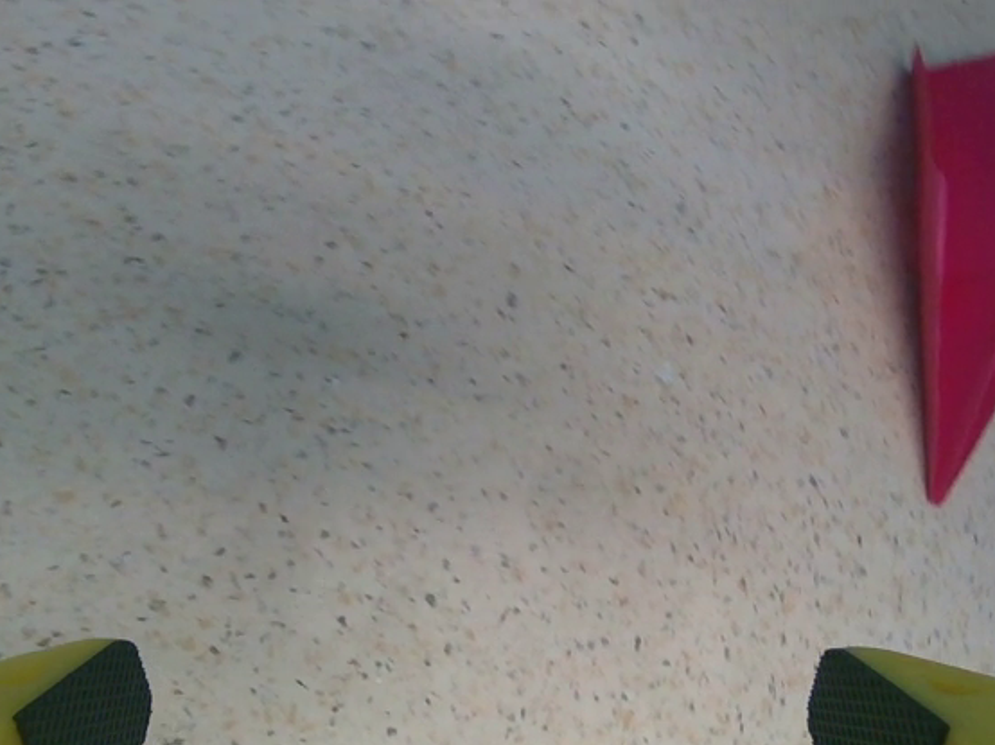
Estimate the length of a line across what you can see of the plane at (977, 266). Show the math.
Actual size ~ 16.9 cm
Edges: (977, 58), (977, 446)
Size in pixels = 446 - 58 = 388 px
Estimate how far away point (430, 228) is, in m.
0.243
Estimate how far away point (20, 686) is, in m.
0.074
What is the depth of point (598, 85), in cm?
27.5
